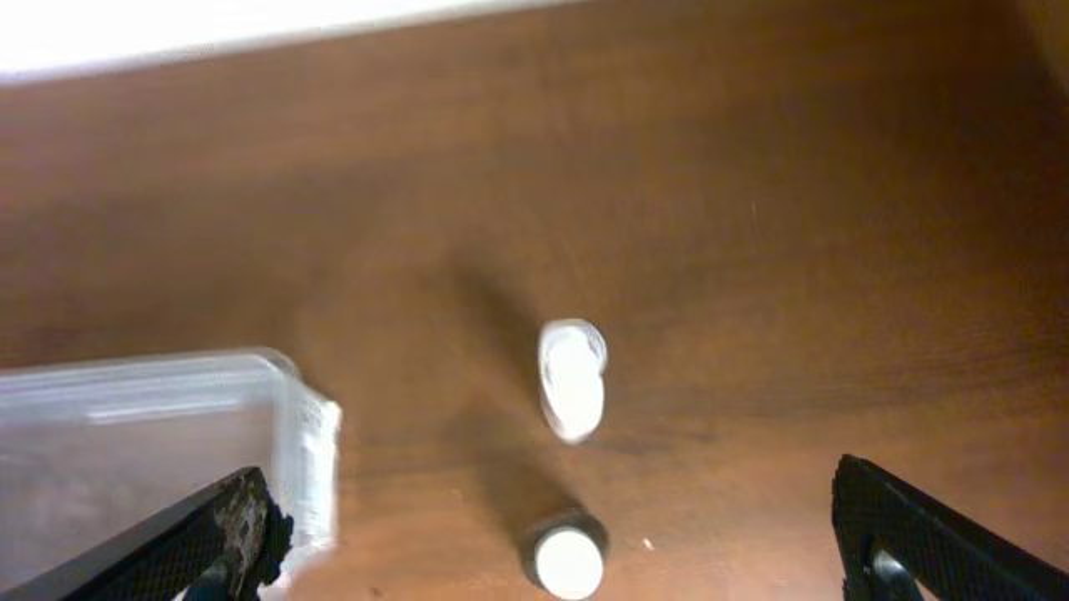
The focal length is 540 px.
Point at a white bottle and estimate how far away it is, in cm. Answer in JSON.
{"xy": [572, 376], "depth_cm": 27.1}
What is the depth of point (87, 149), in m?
0.466
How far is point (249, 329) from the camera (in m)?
0.409
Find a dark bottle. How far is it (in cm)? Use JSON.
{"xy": [567, 556], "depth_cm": 25.6}
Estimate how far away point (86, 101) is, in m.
0.482
